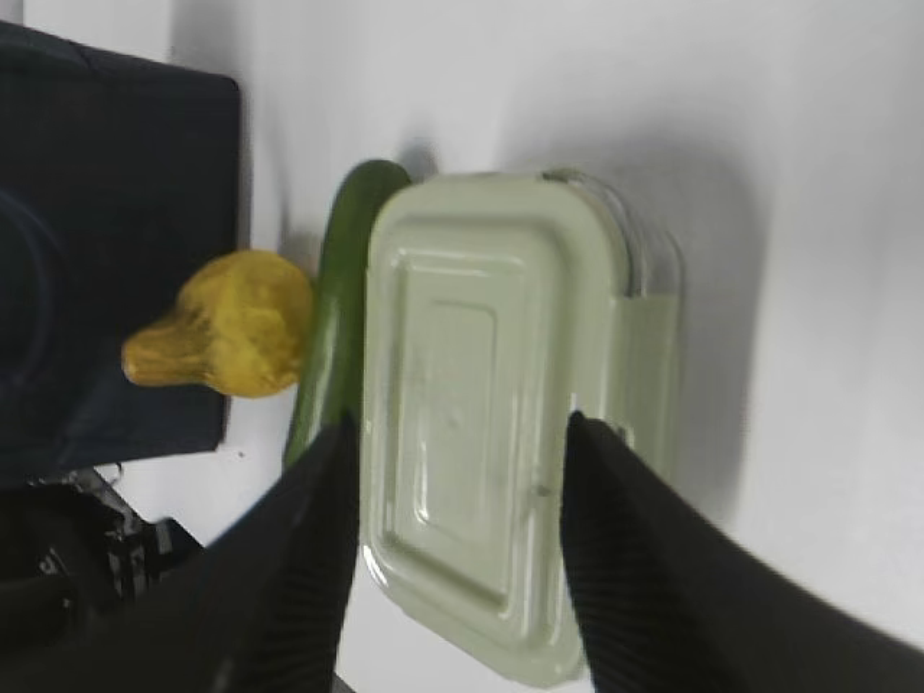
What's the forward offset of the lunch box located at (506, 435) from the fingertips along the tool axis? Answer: Approximately 58 millimeters.
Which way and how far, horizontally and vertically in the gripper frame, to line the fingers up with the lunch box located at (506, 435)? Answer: 13 millimeters to the right, then 32 millimeters down.
